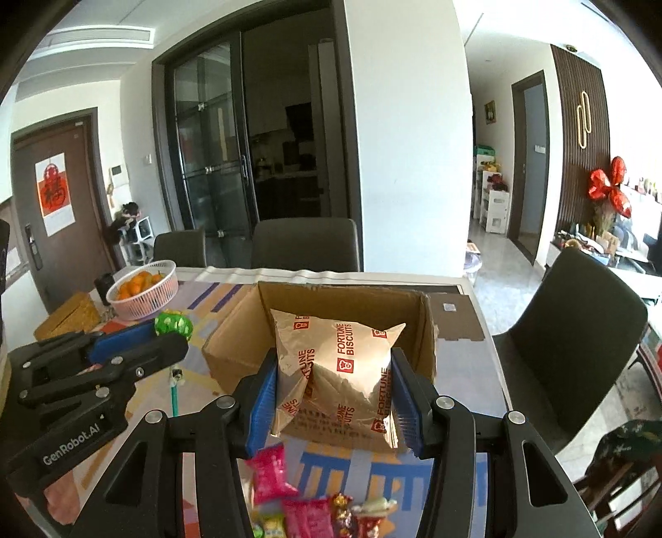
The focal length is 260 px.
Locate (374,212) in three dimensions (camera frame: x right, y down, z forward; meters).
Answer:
(0.214, -0.389, 1.329)

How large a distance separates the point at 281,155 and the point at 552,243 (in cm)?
351.2

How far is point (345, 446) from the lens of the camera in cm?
27.1

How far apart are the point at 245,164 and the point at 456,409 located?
67.87 inches

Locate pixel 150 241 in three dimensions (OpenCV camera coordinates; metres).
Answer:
(-1.589, -0.377, 1.763)

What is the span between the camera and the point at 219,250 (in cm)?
190.6

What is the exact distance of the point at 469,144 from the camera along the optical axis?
1.01 meters

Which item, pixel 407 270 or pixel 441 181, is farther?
pixel 407 270

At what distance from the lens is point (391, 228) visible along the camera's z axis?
1.35m

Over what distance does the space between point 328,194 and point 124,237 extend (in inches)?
72.69

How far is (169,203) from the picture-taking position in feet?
5.41

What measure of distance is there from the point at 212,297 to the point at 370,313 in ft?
1.57

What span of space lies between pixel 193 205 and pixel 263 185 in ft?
5.80

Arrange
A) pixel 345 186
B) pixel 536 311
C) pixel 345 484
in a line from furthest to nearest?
pixel 345 186
pixel 536 311
pixel 345 484

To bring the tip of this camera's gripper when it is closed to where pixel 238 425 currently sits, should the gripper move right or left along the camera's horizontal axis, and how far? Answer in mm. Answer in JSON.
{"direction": "left", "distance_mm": 31}

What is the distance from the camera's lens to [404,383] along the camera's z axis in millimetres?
85

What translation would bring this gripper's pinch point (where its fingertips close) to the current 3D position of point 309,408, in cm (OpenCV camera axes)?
(-2.6, 8.5, 10.1)

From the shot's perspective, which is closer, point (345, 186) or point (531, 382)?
point (531, 382)

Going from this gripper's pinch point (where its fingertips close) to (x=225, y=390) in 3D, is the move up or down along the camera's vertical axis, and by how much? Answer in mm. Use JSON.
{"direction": "down", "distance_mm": 88}

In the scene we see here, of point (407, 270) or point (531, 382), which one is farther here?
point (407, 270)

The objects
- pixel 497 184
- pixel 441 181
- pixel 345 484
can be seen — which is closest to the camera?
pixel 345 484

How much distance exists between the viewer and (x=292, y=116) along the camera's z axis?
2.93 metres

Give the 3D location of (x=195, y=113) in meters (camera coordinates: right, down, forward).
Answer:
(-1.011, -1.252, 1.338)

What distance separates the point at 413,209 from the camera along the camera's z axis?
126.7 centimetres

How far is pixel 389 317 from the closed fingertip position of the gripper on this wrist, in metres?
0.21

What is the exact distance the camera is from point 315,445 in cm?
28.0

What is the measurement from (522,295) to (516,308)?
237 millimetres
